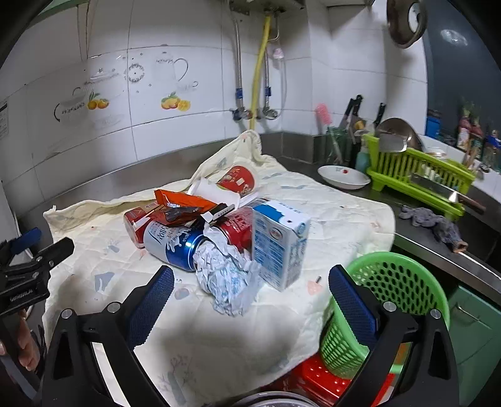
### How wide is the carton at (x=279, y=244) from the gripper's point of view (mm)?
74

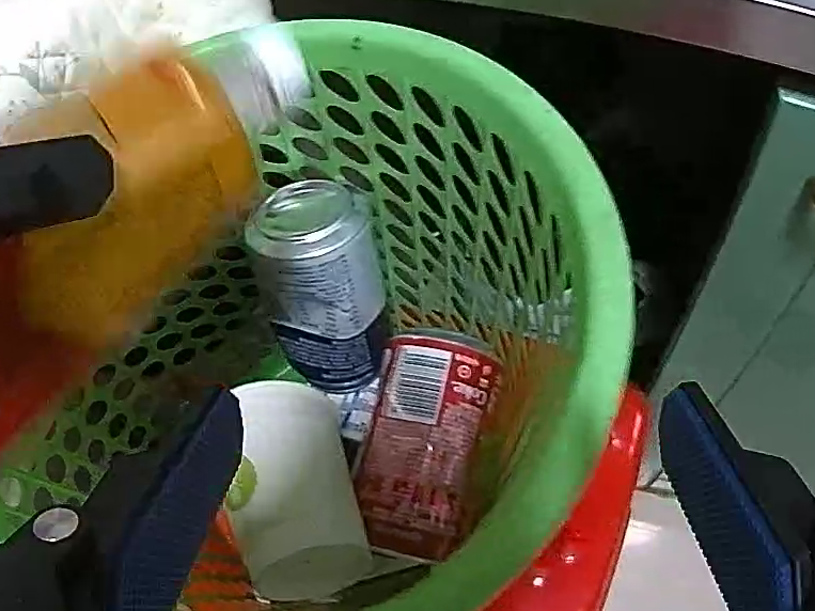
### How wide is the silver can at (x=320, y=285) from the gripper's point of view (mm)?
61

